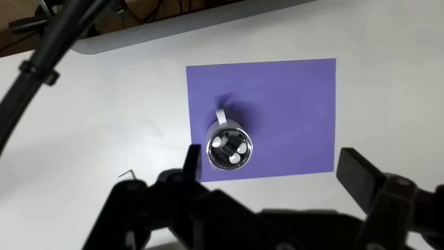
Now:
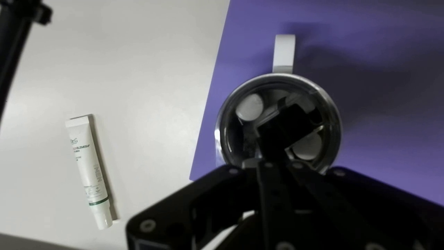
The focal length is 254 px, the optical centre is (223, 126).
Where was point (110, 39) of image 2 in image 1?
[131, 128]
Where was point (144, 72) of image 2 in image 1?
[154, 138]
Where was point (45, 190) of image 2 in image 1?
hidden
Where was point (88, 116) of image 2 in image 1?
[130, 170]
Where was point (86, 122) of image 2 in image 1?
[130, 174]
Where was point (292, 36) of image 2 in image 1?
[222, 110]
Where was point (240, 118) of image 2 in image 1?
[213, 146]
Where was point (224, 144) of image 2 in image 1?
[211, 157]
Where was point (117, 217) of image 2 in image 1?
hidden
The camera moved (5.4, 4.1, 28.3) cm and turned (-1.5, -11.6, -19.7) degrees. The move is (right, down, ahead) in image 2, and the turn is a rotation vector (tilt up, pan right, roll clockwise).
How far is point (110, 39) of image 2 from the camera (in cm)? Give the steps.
Same point in image 1: (131, 128)
Lens distortion: small
With the camera's turn undone = (131, 128) rotated by (1.5, 11.6, 19.7) degrees = (190, 100)
Disparity in x = 190 - 110 = 80 px
Pixels from centre = 190 - 223 = -33 px
Depth = (focal length × move right - pixels from centre × move ahead) / disparity = (254 × 5.4 - (-33) × 28.3) / 80 = (1371.6 - (-933.9)) / 80 = 2305.5 / 80 = 28.8 cm
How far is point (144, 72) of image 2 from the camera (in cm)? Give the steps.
Same point in image 1: (154, 138)
Lens distortion: small
With the camera's turn undone = (154, 138) rotated by (1.5, 11.6, 19.7) degrees = (207, 117)
Disparity in x = 207 - 144 = 63 px
Pixels from centre = 207 - 223 = -16 px
Depth = (focal length × move right - pixels from centre × move ahead) / disparity = (254 × 5.4 - (-16) × 28.3) / 63 = (1371.6 - (-452.8)) / 63 = 1824.4 / 63 = 29.0 cm
